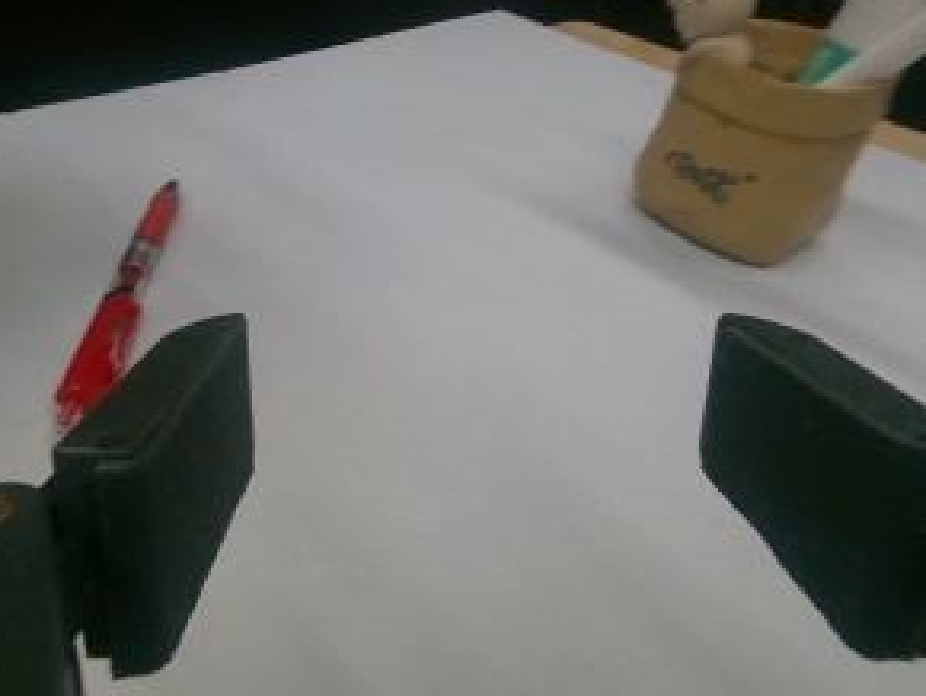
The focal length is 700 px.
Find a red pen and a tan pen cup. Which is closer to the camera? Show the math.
Red pen: at (103, 349), depth ~ 22.7 cm
Tan pen cup: at (758, 142), depth ~ 26.2 cm
Comparison: 22.7 < 26.2
Closer: red pen
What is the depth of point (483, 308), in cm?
26.4
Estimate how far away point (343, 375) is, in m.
0.232
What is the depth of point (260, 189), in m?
0.328
